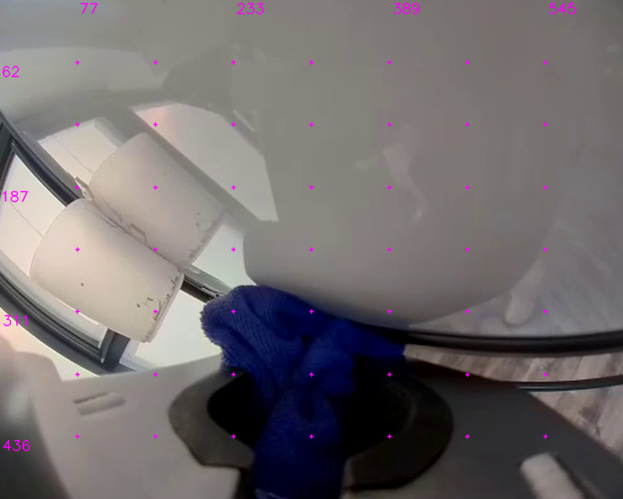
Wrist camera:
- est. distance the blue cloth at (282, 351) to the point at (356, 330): 0.036 metres
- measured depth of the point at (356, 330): 0.088 metres
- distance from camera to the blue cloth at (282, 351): 0.077 metres
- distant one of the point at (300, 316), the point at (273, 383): the point at (300, 316)
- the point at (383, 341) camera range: 0.089 metres
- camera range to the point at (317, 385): 0.073 metres
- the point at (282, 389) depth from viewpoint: 0.072 metres
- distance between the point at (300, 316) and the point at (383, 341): 0.044 metres
